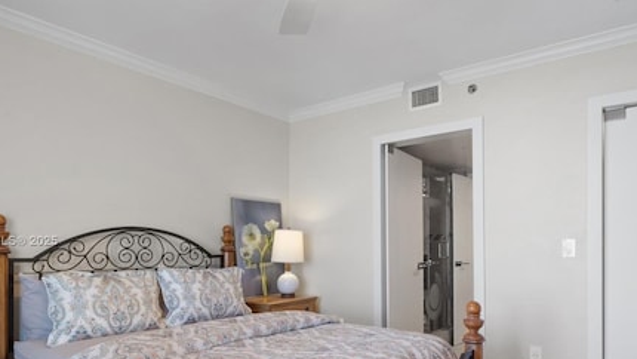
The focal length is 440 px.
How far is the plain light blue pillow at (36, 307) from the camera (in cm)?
239.6
